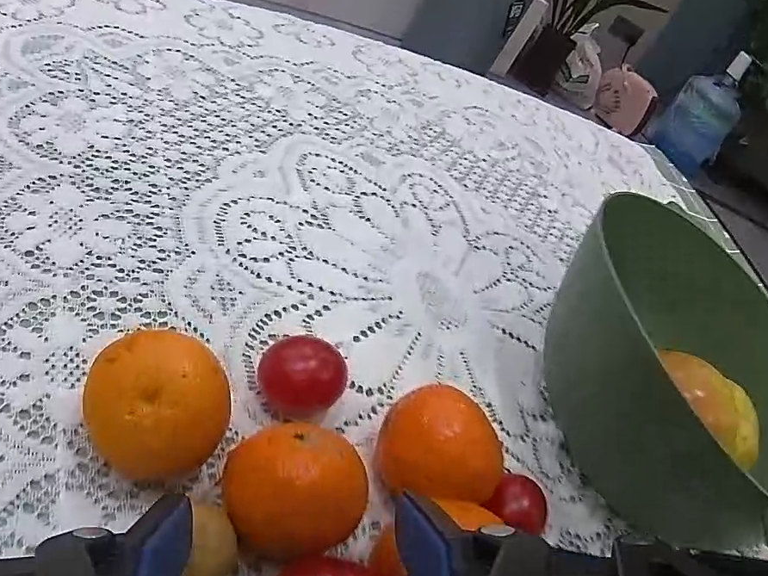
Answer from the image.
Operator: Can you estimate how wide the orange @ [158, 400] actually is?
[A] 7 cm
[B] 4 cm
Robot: [B] 4 cm
